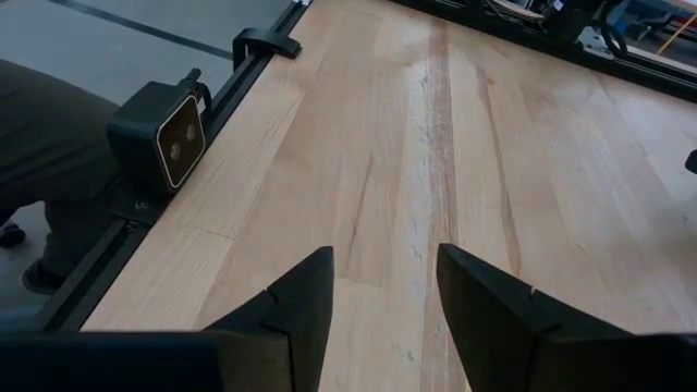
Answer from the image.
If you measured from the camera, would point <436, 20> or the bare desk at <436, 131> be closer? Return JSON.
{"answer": "bare desk at <436, 131>"}
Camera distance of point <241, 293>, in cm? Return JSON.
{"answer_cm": 18.7}
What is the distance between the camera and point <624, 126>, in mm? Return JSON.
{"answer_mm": 436}
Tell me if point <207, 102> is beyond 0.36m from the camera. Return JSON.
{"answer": false}
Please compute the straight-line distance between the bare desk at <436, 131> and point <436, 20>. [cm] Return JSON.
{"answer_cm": 27.7}
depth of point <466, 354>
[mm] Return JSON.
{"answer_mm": 85}
